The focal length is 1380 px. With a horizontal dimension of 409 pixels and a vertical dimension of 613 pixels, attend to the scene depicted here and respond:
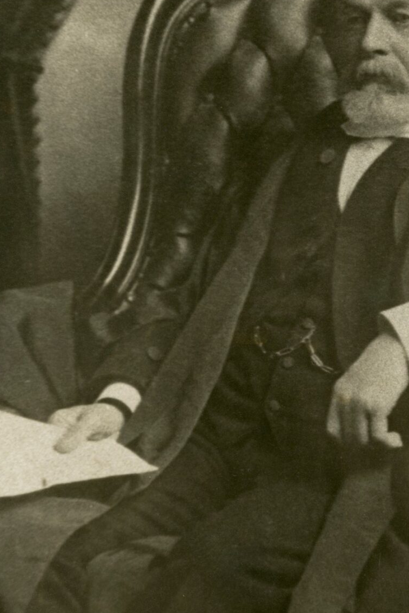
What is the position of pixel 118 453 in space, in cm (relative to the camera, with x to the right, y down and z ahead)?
(-20, 35, 325)

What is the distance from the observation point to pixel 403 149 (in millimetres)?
3305

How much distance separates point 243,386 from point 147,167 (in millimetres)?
628

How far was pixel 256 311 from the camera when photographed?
129 inches

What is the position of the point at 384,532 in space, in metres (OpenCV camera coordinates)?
(0.40, 0.50, 3.04)

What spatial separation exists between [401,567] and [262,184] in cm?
101

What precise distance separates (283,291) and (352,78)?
553mm

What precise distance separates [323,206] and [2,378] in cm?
87

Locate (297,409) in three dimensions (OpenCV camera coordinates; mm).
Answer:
(214, 237, 3179)

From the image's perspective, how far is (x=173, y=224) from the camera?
3.43 meters

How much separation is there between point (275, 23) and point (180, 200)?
1.66 feet

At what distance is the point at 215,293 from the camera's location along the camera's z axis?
10.9 ft

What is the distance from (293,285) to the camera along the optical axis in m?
3.27

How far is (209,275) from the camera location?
3.38 metres

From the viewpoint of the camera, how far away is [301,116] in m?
3.44

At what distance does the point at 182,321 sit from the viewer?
3.36 metres

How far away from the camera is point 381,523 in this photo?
120 inches

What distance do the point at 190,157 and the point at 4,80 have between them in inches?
19.8
